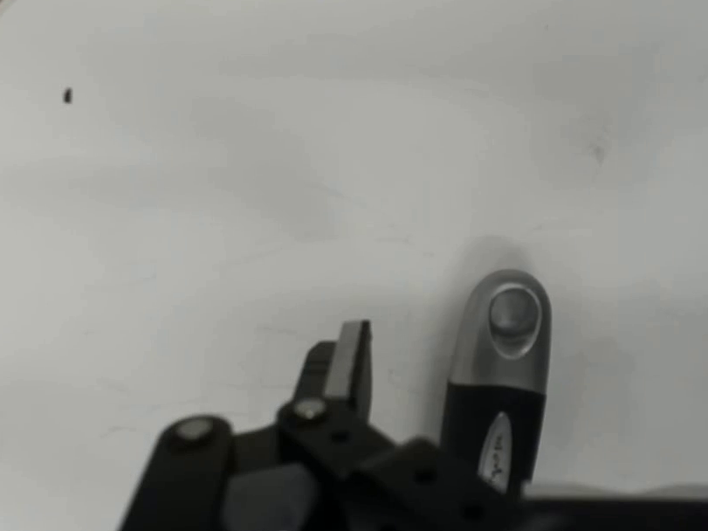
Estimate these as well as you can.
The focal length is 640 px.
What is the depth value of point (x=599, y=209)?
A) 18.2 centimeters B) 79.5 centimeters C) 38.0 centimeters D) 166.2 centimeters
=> A) 18.2 centimeters
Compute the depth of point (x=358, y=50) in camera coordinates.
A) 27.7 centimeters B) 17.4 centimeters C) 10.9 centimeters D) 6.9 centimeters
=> B) 17.4 centimeters
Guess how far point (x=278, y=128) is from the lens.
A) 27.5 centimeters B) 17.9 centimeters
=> B) 17.9 centimeters
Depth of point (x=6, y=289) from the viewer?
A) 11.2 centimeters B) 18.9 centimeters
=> B) 18.9 centimeters
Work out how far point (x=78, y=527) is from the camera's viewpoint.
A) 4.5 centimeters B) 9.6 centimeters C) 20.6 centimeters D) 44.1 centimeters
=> C) 20.6 centimeters
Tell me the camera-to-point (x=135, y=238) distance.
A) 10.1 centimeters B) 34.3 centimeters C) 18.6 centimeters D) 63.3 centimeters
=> C) 18.6 centimeters
